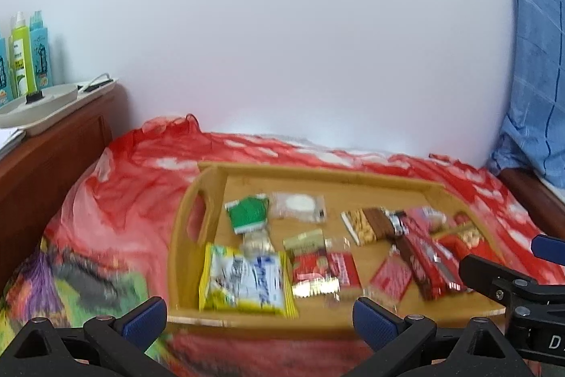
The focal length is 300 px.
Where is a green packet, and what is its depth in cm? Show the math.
Location: (247, 213)
Edges: (230, 219), (267, 208)
Size in pixels = √((267 - 230)² + (219 - 208)²) = 39 px
True size ≈ 4.0 cm
Depth = focal length · true size / size in pixels = 300 · 4.0 / 39 = 30.8 cm
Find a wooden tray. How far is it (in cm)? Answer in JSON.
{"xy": [220, 182], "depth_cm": 38.0}
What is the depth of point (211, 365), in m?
0.206
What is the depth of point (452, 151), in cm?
64.9
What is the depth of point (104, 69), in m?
0.539
